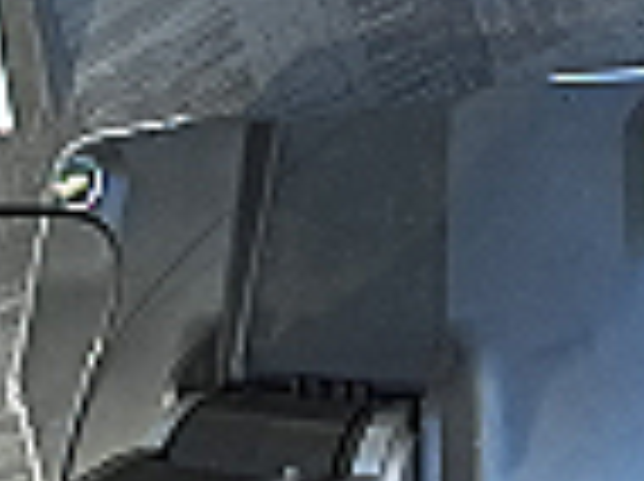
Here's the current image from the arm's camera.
Of the pair the surface at [416, 165] and the surface at [538, 362], the one farther out is the surface at [416, 165].
The distance from the camera to the surface at [464, 308] is 40.9 cm.
The distance from the surface at [145, 10] to the surface at [606, 186] is 80.6 cm.
When the surface at [606, 186] and the surface at [145, 10] are compared by camera distance, the farther is the surface at [145, 10].
Between the surface at [464, 260] and the surface at [213, 301], the object deeper in the scene is the surface at [213, 301].
The estimated distance from the surface at [213, 301] to the surface at [416, 165] is 20.1 cm.
